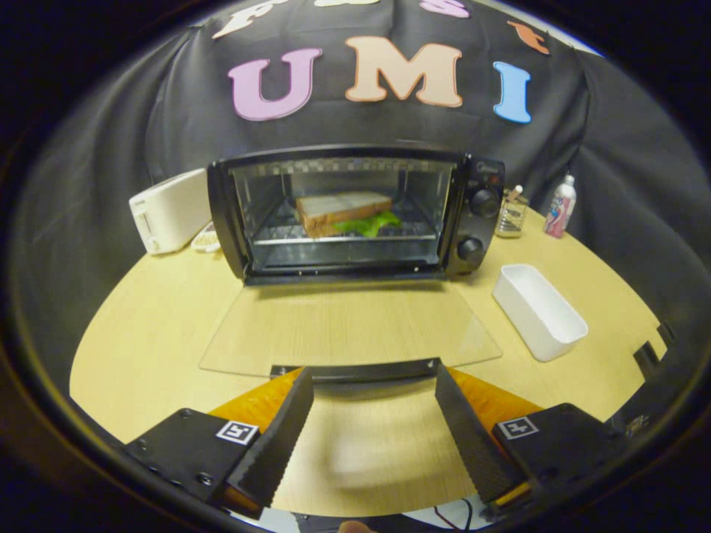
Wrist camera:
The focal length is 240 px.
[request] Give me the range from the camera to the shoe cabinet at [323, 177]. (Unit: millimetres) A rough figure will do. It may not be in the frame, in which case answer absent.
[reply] absent
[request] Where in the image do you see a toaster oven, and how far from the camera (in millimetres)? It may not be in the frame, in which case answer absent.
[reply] [355, 214], 300 mm
